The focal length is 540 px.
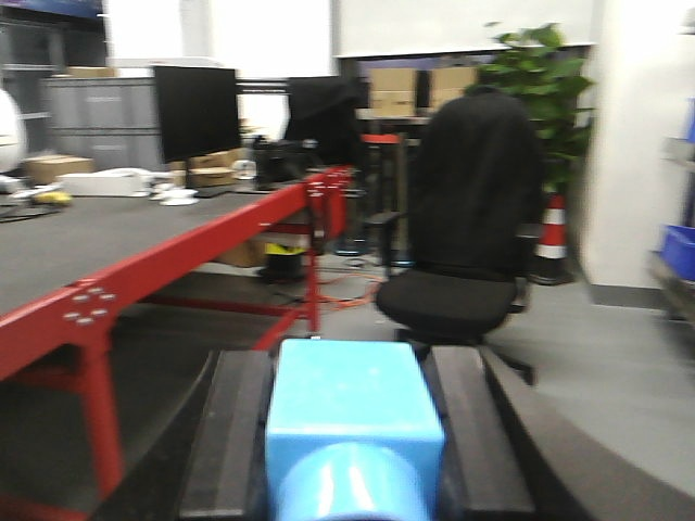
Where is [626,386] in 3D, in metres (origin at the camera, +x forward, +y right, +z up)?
(1.998, 1.029, -0.529)

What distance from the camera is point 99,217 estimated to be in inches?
66.02

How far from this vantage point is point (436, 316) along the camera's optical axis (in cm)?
178.7

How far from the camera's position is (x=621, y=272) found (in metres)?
2.580

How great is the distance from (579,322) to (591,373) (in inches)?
17.48

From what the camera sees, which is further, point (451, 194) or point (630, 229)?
point (630, 229)

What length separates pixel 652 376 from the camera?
2.060 metres

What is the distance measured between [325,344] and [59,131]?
2.650m

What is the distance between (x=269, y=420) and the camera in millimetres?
87

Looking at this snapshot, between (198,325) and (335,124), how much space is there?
1.147 m

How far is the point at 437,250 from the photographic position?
7.053 feet

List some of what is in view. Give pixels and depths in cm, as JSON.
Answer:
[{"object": "blue block", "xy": [353, 406], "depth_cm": 8.8}]

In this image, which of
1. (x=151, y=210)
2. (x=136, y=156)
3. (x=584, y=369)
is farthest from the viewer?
(x=136, y=156)

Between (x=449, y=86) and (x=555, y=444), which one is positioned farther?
(x=449, y=86)

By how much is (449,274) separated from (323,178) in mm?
686

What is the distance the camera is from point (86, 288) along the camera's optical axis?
1.122 metres

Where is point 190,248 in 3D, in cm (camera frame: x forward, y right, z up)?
(147.8, -42.6, -1.3)

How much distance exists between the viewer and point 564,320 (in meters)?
2.519
